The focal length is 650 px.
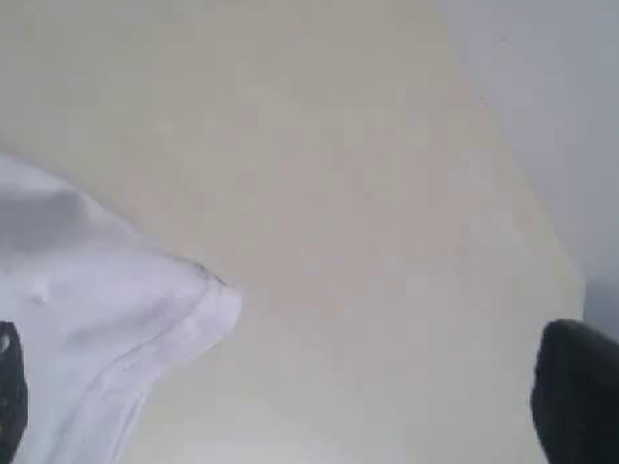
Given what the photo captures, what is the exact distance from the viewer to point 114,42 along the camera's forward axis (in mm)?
230

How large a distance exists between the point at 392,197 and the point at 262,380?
141 mm

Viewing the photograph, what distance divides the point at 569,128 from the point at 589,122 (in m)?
0.015

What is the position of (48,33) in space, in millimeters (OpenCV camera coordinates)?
(-87, -66, 210)

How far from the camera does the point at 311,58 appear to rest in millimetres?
323

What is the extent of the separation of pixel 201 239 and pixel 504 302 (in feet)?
0.962

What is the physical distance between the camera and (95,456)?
215 millimetres

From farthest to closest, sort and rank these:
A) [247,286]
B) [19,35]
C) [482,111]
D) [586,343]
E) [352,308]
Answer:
1. [482,111]
2. [352,308]
3. [247,286]
4. [19,35]
5. [586,343]

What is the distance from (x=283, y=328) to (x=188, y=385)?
0.058 m

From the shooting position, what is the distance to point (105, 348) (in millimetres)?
220

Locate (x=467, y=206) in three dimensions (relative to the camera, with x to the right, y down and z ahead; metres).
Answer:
(0.106, -0.017, 0.446)

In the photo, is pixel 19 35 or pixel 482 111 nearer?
pixel 19 35

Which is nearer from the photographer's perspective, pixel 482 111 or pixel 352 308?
pixel 352 308

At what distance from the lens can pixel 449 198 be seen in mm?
426

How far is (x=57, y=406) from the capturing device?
0.206m

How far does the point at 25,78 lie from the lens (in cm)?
20.2

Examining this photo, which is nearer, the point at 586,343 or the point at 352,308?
the point at 586,343

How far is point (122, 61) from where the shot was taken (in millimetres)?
232

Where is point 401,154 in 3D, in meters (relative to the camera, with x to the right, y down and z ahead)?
(0.054, -0.046, 0.384)

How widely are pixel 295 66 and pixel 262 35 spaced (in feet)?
0.082

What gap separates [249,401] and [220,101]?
0.410ft

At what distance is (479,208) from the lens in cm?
46.0

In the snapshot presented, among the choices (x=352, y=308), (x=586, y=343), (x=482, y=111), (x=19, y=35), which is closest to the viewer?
(x=586, y=343)
